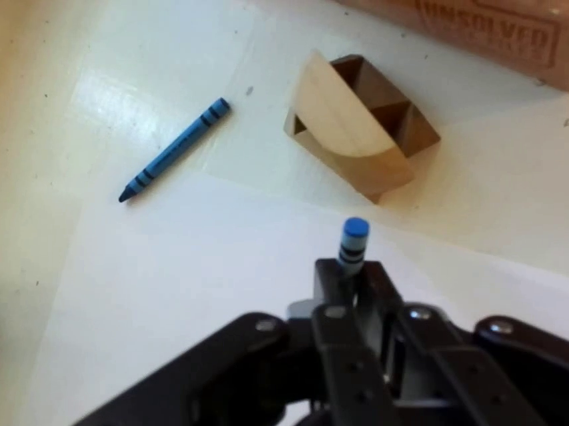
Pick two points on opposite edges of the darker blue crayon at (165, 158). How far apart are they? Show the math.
Actual size ≈ 8.5 cm
Endpoints: (120, 201), (226, 102)
Apparent size = √((226 - 120)² + (201 - 102)²) = 145 px
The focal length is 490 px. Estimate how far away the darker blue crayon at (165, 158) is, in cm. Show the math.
Distance from the camera = focal length × actual size / apparent size = 490 × 8.5 / 145 = 28.7 cm
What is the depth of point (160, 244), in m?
0.28
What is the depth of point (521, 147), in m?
0.21
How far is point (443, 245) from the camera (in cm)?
22.1
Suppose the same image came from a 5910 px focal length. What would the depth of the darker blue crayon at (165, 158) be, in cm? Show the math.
Distance from the camera = focal length × actual size / apparent size = 5910 × 8.5 / 145 = 346.4 cm
